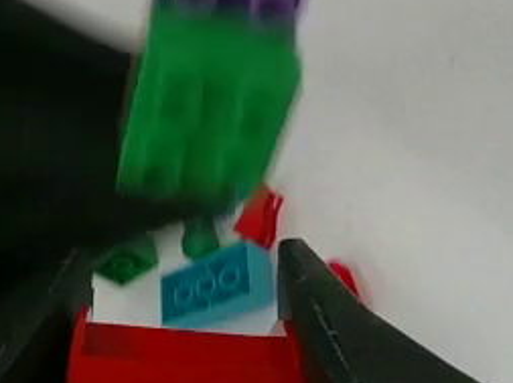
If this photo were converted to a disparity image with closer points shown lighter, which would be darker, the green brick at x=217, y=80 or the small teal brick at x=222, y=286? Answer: the small teal brick
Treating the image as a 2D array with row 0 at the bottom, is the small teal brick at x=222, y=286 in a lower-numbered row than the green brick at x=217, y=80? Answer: yes
